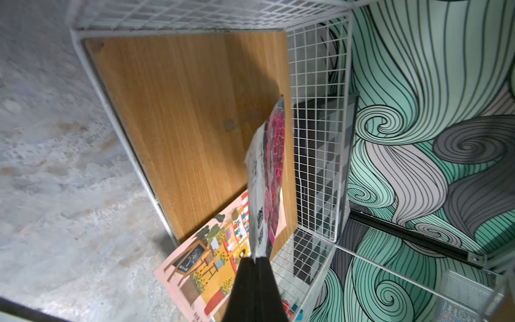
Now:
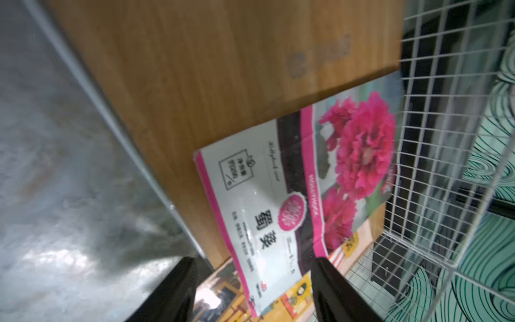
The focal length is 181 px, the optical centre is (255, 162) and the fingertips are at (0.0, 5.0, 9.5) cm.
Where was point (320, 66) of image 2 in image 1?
[242, 124]
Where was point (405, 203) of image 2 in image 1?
[307, 204]
